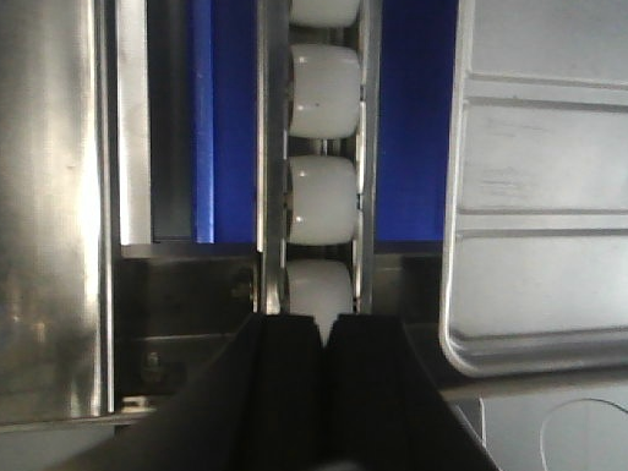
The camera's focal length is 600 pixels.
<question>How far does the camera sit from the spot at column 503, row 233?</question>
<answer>about 20.9 centimetres</answer>
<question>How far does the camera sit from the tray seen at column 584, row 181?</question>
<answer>about 21.4 centimetres</answer>
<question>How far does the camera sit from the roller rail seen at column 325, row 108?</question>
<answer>about 19.4 centimetres</answer>
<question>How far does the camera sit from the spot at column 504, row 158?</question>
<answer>about 20.6 centimetres</answer>
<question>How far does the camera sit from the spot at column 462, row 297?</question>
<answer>about 20.8 centimetres</answer>
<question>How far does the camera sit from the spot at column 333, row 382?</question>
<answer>about 9.1 centimetres</answer>
